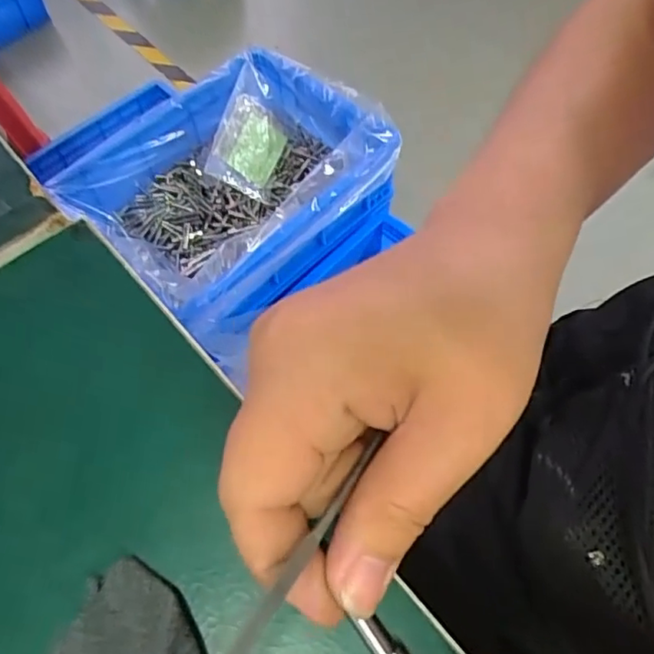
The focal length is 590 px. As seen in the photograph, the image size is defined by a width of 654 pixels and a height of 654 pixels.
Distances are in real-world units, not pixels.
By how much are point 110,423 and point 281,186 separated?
0.57m

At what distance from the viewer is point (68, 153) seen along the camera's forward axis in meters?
1.04

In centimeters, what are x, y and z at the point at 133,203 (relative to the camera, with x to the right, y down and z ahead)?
(-28.0, -18.0, 85.8)

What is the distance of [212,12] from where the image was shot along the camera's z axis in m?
1.45

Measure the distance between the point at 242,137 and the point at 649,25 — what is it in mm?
654

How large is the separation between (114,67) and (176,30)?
219mm

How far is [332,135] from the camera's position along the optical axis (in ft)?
2.80

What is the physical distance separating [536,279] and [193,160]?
791 millimetres

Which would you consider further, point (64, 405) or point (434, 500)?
point (64, 405)

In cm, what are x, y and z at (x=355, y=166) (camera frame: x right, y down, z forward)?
(3.7, -21.0, 77.2)

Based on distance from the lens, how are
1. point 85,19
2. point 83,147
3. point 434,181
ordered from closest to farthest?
point 83,147, point 85,19, point 434,181

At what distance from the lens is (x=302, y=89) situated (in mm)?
857

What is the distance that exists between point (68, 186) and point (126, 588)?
28.50 inches

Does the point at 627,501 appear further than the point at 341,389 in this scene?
Yes

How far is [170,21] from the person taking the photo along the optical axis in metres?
1.45

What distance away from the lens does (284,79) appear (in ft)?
2.82

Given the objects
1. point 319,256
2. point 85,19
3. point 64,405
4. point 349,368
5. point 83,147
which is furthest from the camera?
point 85,19

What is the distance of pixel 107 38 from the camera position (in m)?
1.30

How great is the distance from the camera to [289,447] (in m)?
0.14

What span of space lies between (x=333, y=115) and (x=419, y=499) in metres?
0.77

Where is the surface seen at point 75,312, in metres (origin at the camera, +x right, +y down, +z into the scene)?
(-0.137, -0.008, 0.321)

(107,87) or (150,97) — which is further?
(107,87)

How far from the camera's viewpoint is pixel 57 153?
1.02 metres
